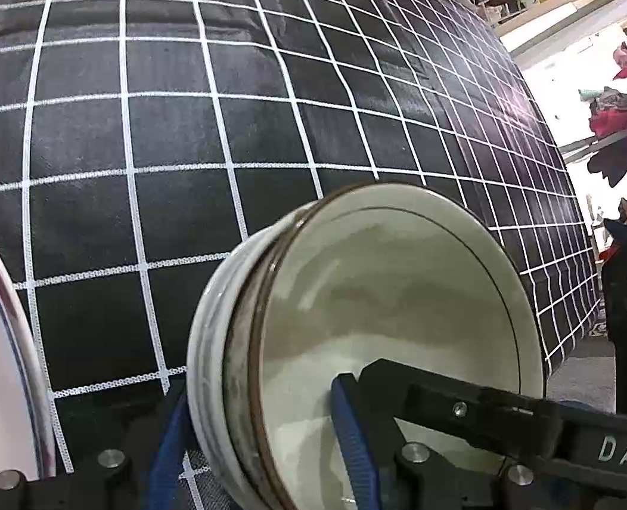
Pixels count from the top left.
Okay, point (x=425, y=477) versus point (x=406, y=37): which one's closer to the camera?
Between point (x=425, y=477) and point (x=406, y=37), the lens is nearest to point (x=425, y=477).

How far off is point (x=378, y=177) from point (x=203, y=62)?
The distance of point (x=203, y=62) from point (x=378, y=177) is about 0.130 metres.

Find the real distance, not the image one, between point (x=425, y=477) and point (x=136, y=252).
The straight-line distance between point (x=425, y=477) and point (x=136, y=252) is 0.134 metres.

I need to know if point (x=203, y=62) is closer than 0.1 metres to the camera. True or false?
false

Which is nearest the camera out of point (x=123, y=323) and point (x=378, y=177)?
Between point (x=123, y=323) and point (x=378, y=177), the lens is nearest to point (x=123, y=323).

distance camera point (x=471, y=263)
The depth of point (x=471, y=263) is 0.122 metres.

Point (x=136, y=252) — depth?
The estimated depth of point (x=136, y=252) from the camera is 0.141 metres.

What distance separates point (x=471, y=263) from point (x=406, y=37)?
A string stretched from point (x=471, y=263) to point (x=406, y=37) would measure 0.314 metres.

